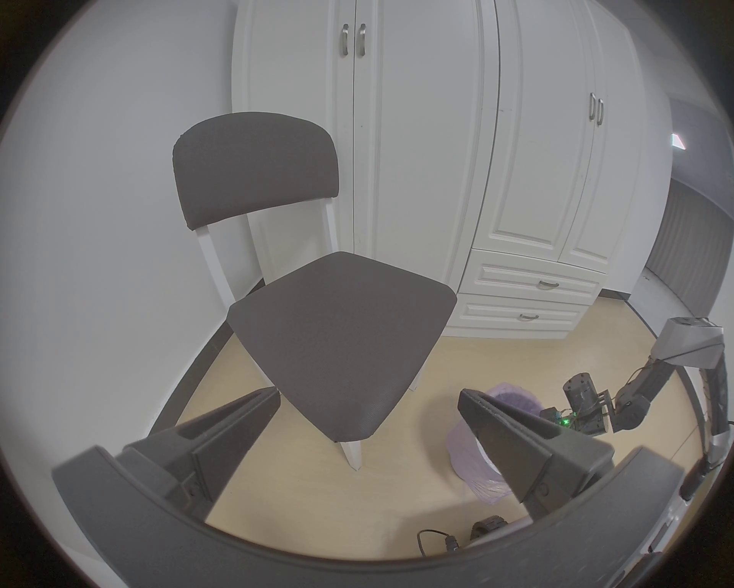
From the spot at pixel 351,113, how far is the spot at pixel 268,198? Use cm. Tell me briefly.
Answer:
They're about 34.2 cm apart.
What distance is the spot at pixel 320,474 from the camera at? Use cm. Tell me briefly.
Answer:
Its depth is about 44.0 cm.
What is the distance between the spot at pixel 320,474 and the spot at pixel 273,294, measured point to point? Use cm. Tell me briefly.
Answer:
About 52.3 cm apart.
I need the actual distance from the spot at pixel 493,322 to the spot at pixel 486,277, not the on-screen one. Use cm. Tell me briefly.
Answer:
Roughly 25.7 cm.
